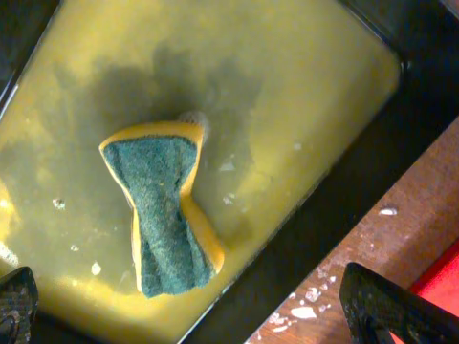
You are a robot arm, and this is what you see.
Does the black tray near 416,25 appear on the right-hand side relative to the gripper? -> Yep.
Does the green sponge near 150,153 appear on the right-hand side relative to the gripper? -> Nope.
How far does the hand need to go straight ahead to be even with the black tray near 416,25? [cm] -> 9 cm.
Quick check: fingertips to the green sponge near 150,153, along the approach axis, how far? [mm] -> 65 mm.
